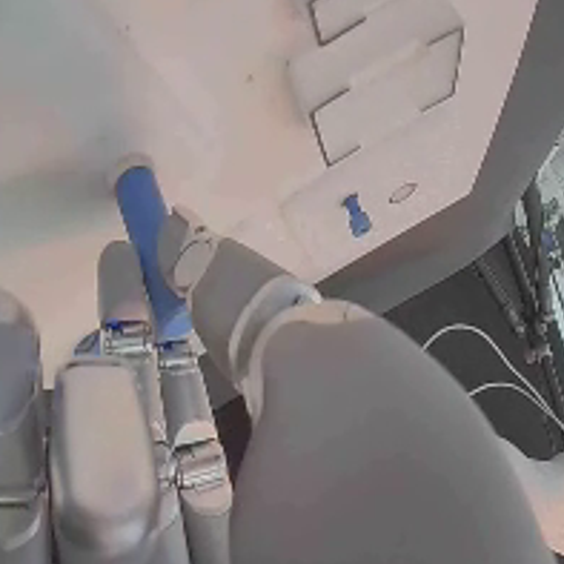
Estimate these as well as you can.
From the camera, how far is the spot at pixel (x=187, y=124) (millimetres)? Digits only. 143
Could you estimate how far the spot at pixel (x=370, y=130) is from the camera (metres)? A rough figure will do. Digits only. 0.17
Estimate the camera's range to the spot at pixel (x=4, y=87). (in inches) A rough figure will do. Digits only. 4
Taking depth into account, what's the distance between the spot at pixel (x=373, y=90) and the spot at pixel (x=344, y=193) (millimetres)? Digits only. 96
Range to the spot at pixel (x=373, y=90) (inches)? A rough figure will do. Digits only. 6
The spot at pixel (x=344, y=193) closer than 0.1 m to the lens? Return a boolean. False
